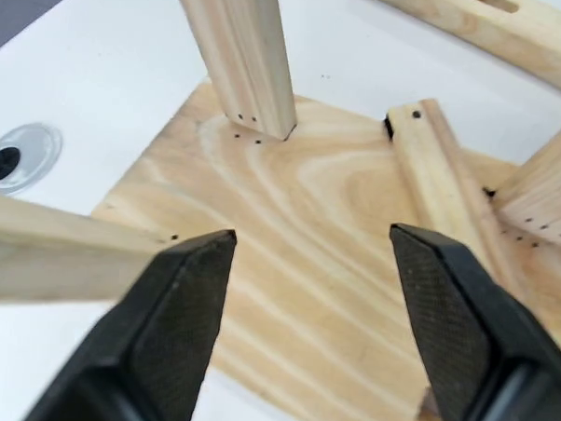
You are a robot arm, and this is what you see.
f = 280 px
### Given the seat board at pixel [293, 298] and the spot at pixel [301, 172], return the one closer to the camera.
seat board at pixel [293, 298]

### Given the spot at pixel [446, 141] and the spot at pixel [245, 386], return the one closer to the camera.
spot at pixel [245, 386]

### Given the spot at pixel [267, 127] and the spot at pixel [448, 176], return the one closer to the camera.
spot at pixel [448, 176]

### How far away does the spot at pixel [292, 245] sit from the point where this was shot (millimetres)? Leave out the unit.
157

### From the camera, how far is the spot at pixel [558, 266] (millimetres)? Leave out the unit.
133

### The spot at pixel [448, 176] and the seat board at pixel [293, 298]: distance (millimetres)? Leave out the unit.
103

